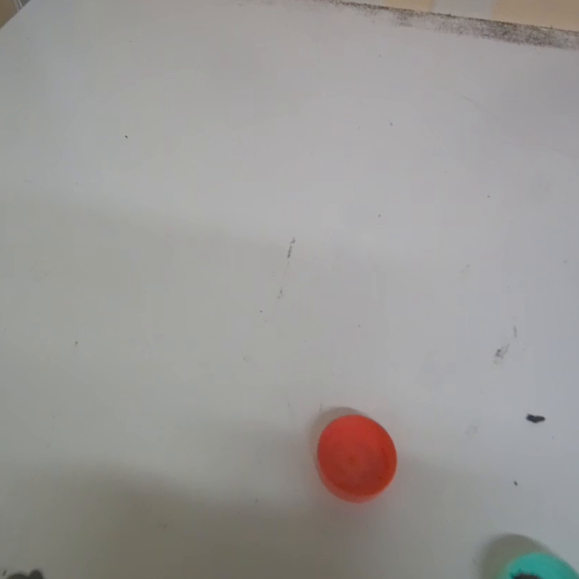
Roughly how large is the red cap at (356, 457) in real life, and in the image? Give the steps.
Actual span ≈ 2.7 cm
Edge pixels: (356, 414), (356, 501)
Span in pixels = 501 - 414 = 87 px
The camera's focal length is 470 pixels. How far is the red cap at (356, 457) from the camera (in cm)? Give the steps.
Distance from the camera = focal length * actual span / span in pixels = 470 * 2.7 / 87 = 14.6 cm
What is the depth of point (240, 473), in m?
0.159
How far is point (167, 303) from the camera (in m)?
0.200
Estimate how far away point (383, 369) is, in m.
0.184
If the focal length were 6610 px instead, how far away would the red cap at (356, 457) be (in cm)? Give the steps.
Distance from the camera = focal length * actual span / span in pixels = 6610 * 2.7 / 87 = 205.1 cm
